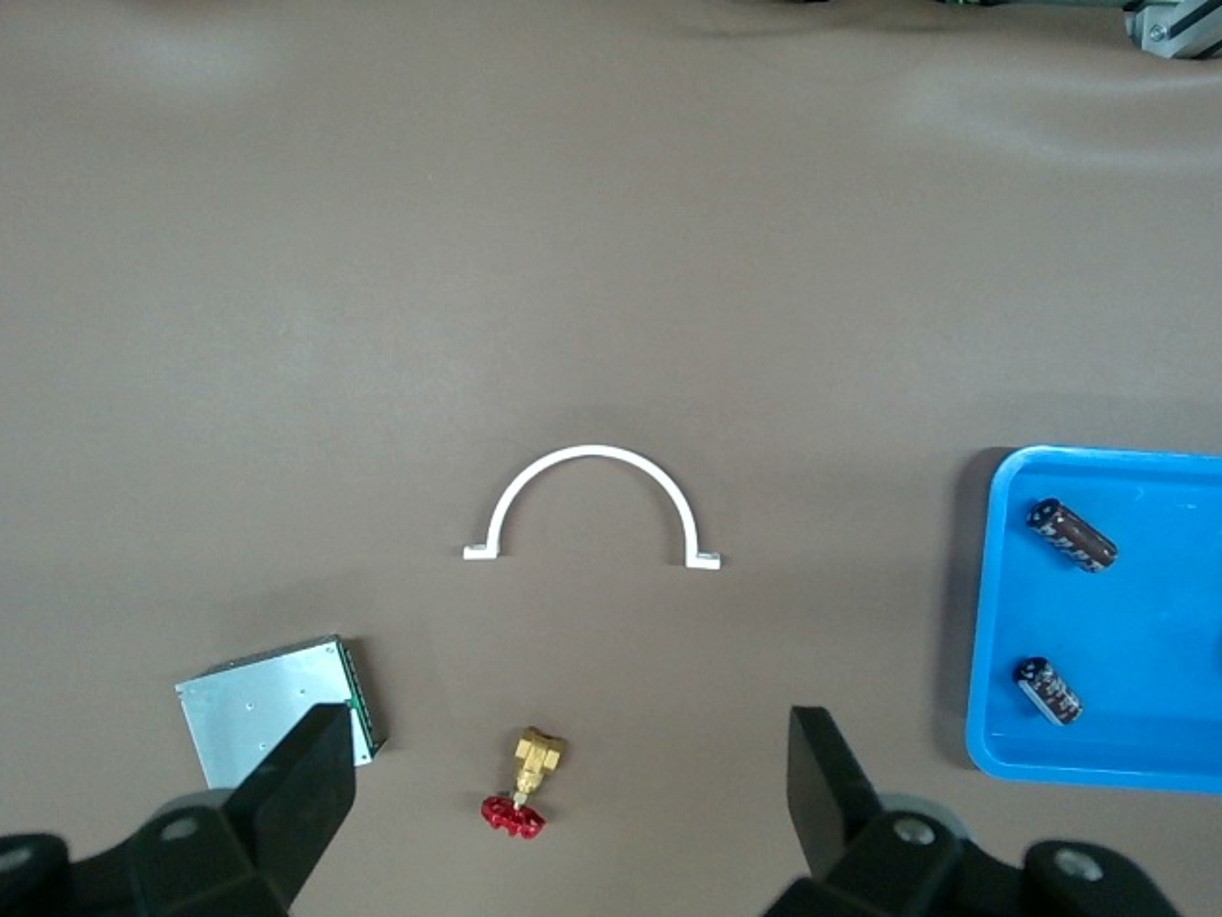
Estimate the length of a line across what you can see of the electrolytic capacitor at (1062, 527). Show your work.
Physical size ≈ 6.9 cm
Edges: (1036, 507), (1109, 565)
Size in the image = √((1109 − 1036)² + (565 − 507)²) = 93 px
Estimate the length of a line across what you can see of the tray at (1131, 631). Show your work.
Physical size ≈ 25.9 cm
Edges: (1092, 785), (1113, 451)
Size in the image = √((1113 − 1092)² + (785 − 451)²) = 335 px
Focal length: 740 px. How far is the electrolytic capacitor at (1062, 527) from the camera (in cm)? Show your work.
Depth = focal length × physical size ÷ size in the image = 740 × 6.9 ÷ 93 = 54.9 cm
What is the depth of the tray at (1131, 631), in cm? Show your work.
Depth = focal length × physical size ÷ size in the image = 740 × 25.9 ÷ 335 = 57.2 cm
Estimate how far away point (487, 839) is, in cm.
60.8
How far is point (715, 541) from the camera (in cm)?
59.3
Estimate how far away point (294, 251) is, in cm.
57.9
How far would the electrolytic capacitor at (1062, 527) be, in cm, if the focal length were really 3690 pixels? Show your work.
Depth = focal length × physical size ÷ size in the image = 3690 × 6.9 ÷ 93 = 273.8 cm
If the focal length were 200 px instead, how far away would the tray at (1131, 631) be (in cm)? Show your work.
Depth = focal length × physical size ÷ size in the image = 200 × 25.9 ÷ 335 = 15.5 cm
